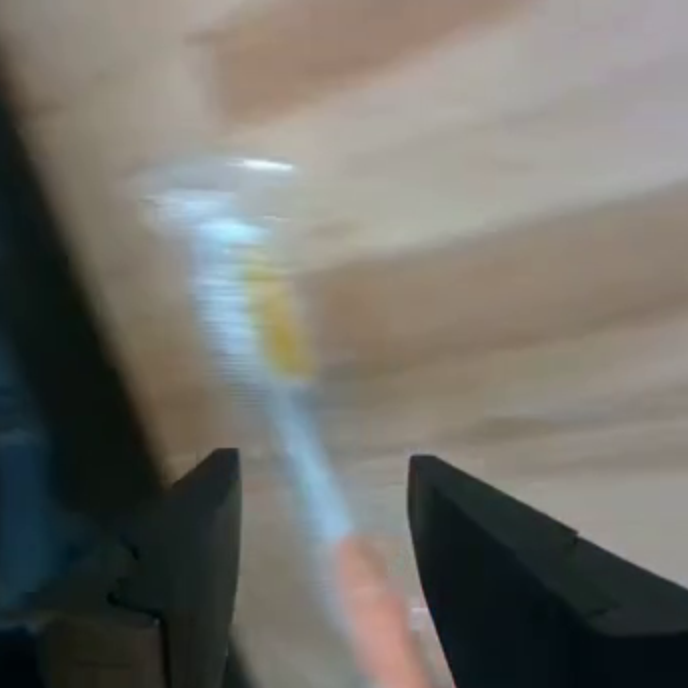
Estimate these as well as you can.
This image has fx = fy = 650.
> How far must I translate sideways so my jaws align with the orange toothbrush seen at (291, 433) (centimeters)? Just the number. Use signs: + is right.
-0.5
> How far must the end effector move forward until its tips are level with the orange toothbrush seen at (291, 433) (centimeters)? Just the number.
2.5
